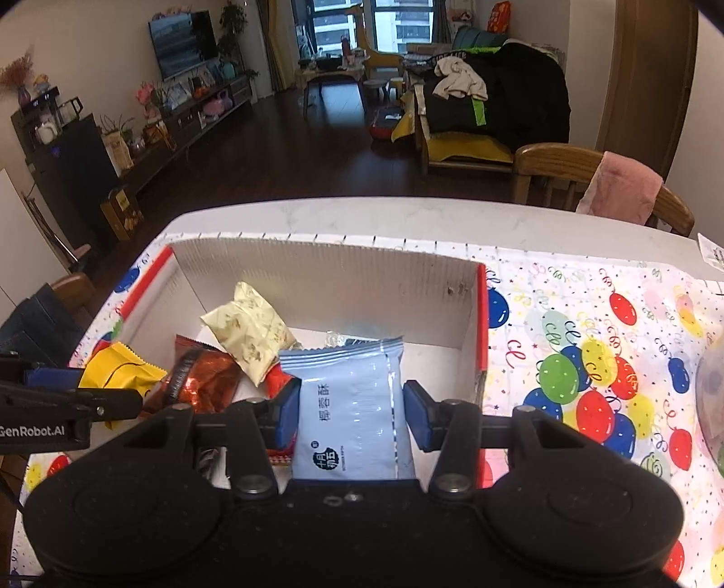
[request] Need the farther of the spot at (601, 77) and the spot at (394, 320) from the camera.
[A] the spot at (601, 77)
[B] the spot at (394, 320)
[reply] [A] the spot at (601, 77)
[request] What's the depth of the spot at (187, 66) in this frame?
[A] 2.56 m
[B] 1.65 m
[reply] [A] 2.56 m
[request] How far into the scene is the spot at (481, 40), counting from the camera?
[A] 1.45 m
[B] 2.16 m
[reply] [B] 2.16 m
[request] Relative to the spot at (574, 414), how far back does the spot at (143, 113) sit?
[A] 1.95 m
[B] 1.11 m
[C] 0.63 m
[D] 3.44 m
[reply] [A] 1.95 m
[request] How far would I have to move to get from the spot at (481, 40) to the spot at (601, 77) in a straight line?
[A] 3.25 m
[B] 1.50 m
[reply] [B] 1.50 m
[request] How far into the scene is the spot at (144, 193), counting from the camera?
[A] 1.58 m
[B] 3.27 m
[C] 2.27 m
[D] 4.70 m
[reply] [C] 2.27 m
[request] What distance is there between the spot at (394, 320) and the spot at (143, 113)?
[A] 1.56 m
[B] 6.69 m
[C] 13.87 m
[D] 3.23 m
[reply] [D] 3.23 m
